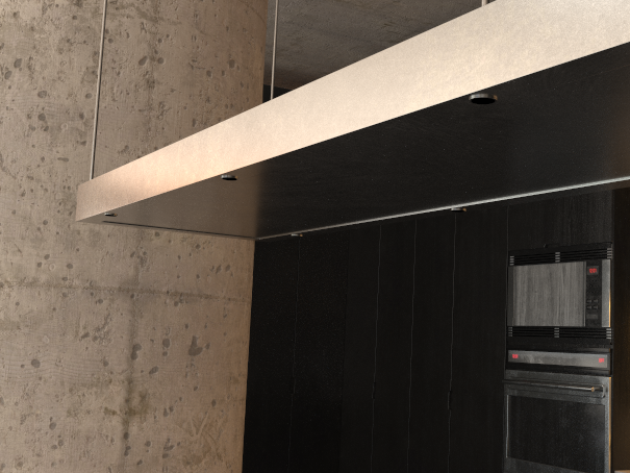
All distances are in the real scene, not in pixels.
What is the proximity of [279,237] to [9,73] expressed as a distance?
940 millimetres

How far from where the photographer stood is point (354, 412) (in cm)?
574

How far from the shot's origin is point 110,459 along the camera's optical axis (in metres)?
2.54

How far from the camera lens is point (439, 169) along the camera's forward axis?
1406 millimetres

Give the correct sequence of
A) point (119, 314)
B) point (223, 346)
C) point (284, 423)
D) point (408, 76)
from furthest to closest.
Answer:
point (284, 423) > point (223, 346) > point (119, 314) > point (408, 76)

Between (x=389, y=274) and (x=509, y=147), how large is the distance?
4336 millimetres

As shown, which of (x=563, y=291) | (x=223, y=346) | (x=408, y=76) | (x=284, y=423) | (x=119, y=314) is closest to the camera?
(x=408, y=76)

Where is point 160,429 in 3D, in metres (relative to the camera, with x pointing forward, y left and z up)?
(2.62, 0.44, -0.55)

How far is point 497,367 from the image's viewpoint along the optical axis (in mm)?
4647

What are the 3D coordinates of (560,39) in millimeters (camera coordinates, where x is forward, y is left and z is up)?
(863, -230, 185)

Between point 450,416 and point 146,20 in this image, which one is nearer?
point 146,20

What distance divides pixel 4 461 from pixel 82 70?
110 cm

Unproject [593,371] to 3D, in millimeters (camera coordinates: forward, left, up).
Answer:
(4098, -1229, -596)

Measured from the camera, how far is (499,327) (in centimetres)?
466

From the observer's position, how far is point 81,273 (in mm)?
2562

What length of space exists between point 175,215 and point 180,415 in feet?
2.65

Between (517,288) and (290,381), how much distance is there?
5.72 ft

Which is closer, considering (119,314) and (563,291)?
(119,314)

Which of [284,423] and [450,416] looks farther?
[284,423]

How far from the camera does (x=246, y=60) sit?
2.96m

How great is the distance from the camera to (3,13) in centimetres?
267

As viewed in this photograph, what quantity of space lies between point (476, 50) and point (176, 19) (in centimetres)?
191

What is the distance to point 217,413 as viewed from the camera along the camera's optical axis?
9.15ft
